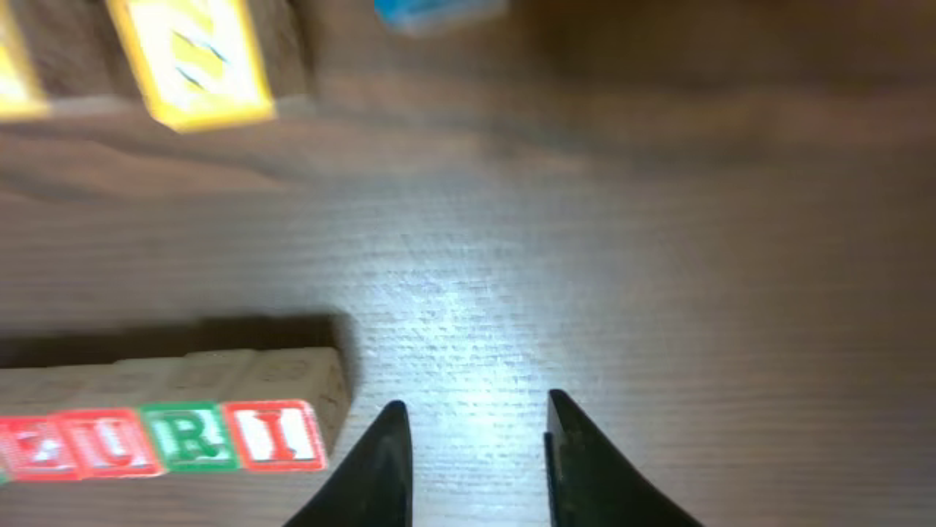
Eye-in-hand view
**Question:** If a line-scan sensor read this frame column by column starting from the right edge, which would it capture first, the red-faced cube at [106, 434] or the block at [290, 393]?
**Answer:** the block

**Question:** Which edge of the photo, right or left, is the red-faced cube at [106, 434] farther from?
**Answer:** right

